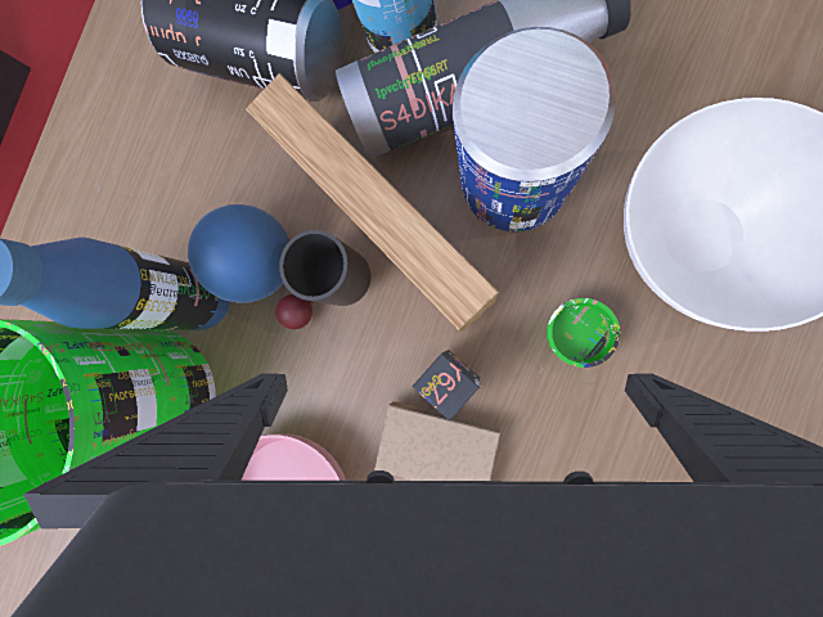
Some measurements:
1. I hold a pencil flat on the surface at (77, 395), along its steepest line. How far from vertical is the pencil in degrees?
approx. 1°
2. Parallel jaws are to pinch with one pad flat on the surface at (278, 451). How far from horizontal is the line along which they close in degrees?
approx. 90°
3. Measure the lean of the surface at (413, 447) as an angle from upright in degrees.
approx. 90°
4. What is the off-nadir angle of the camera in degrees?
approx. 10°
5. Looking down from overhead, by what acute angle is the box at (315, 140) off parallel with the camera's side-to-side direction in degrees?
approx. 46°
